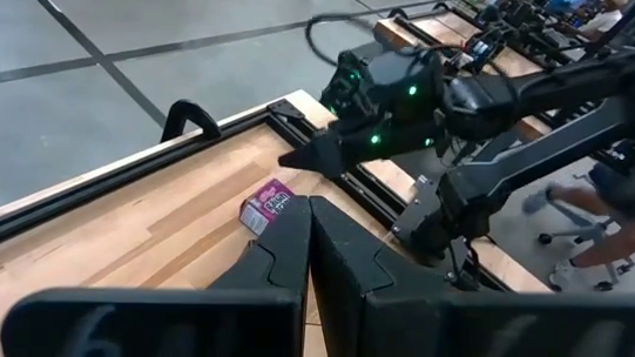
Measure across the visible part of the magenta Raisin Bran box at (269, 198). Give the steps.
True size ≈ 8.2 cm
Endpoints: (245, 225), (283, 184)
Apparent size = √((283 − 245)² + (225 − 184)²) = 56 px
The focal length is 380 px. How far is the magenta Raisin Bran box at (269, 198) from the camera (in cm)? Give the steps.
Depth = focal length × true size ÷ apparent size = 380 × 8.2 ÷ 56 = 55.6 cm
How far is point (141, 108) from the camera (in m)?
1.929
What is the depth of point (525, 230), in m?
2.330
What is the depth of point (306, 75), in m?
2.843
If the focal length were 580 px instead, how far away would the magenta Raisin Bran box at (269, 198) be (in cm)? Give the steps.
Depth = focal length × true size ÷ apparent size = 580 × 8.2 ÷ 56 = 84.9 cm
